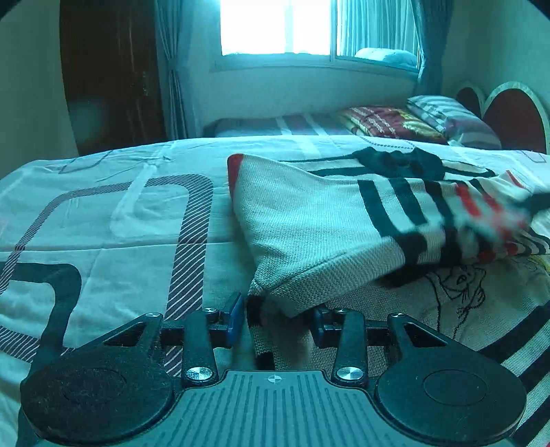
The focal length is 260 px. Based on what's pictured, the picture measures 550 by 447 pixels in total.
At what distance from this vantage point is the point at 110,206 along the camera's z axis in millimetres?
239

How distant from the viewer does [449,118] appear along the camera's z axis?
3.869 feet

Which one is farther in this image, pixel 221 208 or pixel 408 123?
pixel 408 123

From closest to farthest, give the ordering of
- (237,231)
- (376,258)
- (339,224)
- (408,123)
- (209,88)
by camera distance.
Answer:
1. (376,258)
2. (339,224)
3. (237,231)
4. (408,123)
5. (209,88)

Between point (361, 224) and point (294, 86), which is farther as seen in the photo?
point (294, 86)

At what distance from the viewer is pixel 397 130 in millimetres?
1130

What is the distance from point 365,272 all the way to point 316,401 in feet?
0.273

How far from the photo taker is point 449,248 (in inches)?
6.21

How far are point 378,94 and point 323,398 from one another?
82.24 inches

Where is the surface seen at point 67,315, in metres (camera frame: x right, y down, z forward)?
(-0.147, 0.054, 0.133)

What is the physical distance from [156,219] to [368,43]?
11.349 ft

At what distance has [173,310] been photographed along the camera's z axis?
0.147 metres

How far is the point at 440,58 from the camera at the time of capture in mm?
1353

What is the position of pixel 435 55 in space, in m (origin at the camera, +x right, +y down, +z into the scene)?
(1.264, -1.449, 1.339)

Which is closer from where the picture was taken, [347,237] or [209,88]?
[347,237]

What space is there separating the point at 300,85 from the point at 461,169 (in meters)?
1.564

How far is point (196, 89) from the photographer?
1.472 meters

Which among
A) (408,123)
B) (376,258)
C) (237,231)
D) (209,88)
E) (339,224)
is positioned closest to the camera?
(376,258)

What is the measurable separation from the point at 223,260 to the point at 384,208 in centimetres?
13.4

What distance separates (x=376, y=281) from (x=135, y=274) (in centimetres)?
16.8

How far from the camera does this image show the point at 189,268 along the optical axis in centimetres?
17.5

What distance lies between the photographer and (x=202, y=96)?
59.61 inches

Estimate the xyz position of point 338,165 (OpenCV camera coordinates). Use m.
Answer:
(0.077, -0.090, 0.300)
